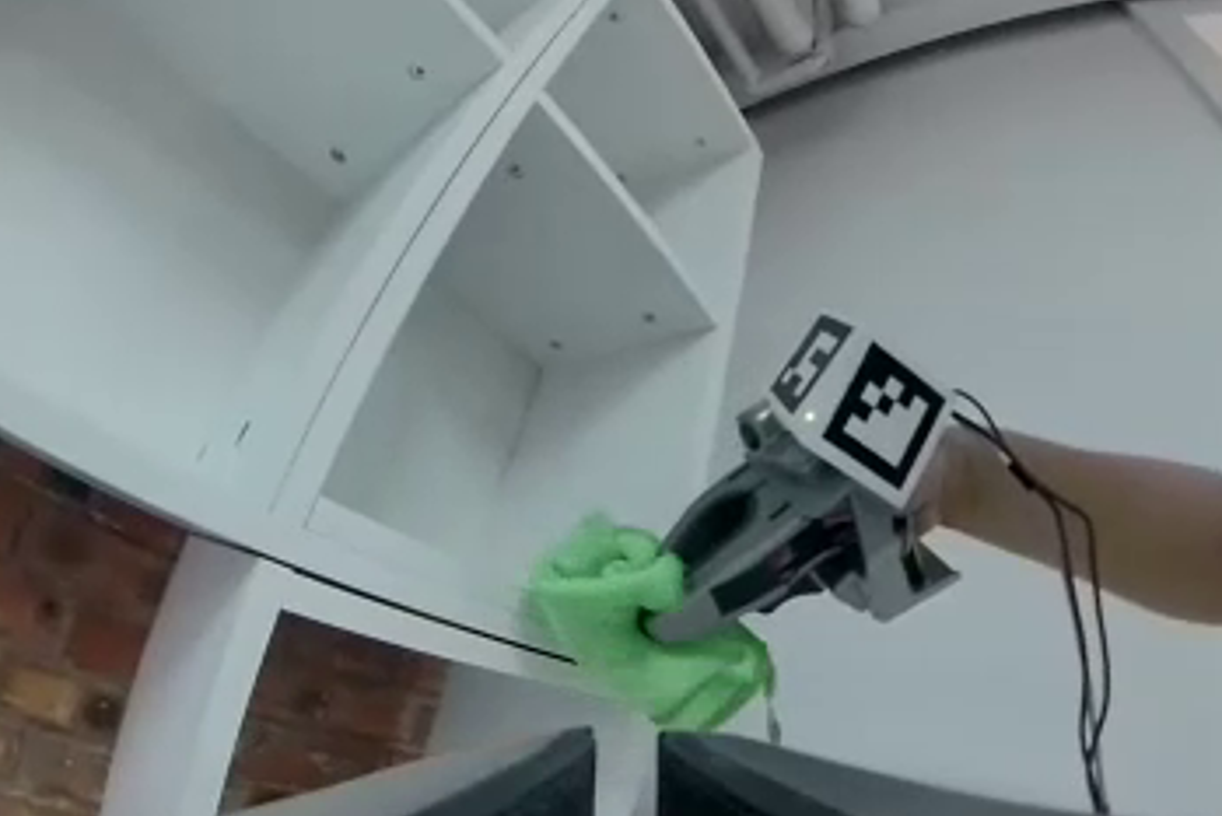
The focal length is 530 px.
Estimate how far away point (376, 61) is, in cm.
29.7
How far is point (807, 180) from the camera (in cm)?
108.7
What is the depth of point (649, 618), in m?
0.265
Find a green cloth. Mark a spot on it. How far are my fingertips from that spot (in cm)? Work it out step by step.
Where the fingertips would meet: pixel (662, 714), depth: about 11.0 cm
Green cloth: pixel (614, 576), depth: about 25.1 cm
Ahead = object depth - fingertip depth = 25.1 - 11.0 = 14.1 cm
Right of the fingertips: about -1.3 cm
Down from the fingertips: about -0.3 cm
Distance = sqrt(ahead^2 + right^2 + down^2) = sqrt(14.1^2 + (-1.3)^2 + (-0.3)^2) = 14.2 cm
